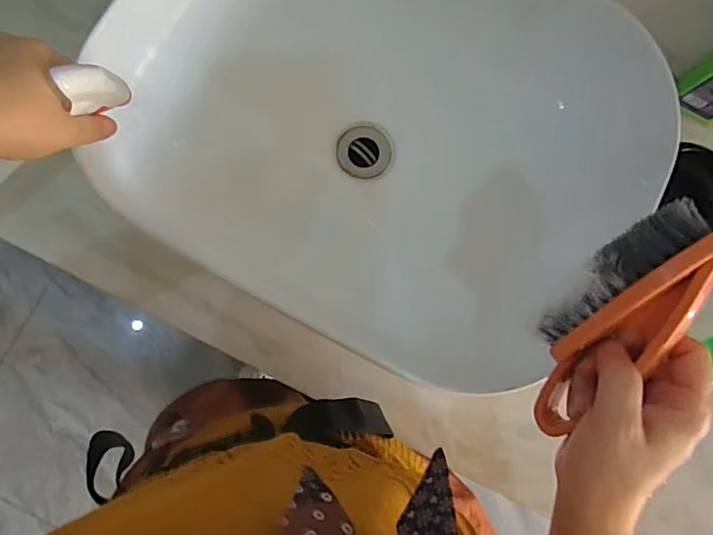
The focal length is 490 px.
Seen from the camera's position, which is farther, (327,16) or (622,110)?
(327,16)

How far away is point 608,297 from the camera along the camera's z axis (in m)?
0.306

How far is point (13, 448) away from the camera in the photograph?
1.183m

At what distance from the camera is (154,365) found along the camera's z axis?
1235mm

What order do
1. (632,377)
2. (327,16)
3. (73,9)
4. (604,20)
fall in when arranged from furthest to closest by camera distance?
1. (73,9)
2. (327,16)
3. (604,20)
4. (632,377)

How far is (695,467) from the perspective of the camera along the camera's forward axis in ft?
1.857

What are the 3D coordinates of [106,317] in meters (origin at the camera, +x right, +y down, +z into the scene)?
(-0.642, 0.127, 1.233)

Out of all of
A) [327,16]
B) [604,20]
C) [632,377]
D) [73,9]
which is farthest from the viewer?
[73,9]

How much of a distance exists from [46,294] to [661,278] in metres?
1.332

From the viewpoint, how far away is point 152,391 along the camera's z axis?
1.231 metres

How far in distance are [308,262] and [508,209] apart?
20.9cm

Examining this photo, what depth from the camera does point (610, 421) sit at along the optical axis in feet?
0.962

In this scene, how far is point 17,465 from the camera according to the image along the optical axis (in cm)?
118.0

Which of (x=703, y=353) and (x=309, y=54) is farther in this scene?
(x=309, y=54)

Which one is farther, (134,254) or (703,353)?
(134,254)

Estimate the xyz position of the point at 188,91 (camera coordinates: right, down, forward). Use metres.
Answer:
(-0.171, -0.179, 0.483)

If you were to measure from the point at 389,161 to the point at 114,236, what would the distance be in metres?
0.309

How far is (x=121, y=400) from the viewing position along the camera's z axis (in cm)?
122.6

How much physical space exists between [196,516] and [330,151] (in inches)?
15.54

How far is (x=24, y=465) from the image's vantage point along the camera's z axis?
46.44 inches

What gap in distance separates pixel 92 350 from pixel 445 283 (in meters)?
1.071

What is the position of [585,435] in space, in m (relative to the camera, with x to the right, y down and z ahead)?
(0.133, 0.098, 0.306)

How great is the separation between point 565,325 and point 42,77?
0.355 meters
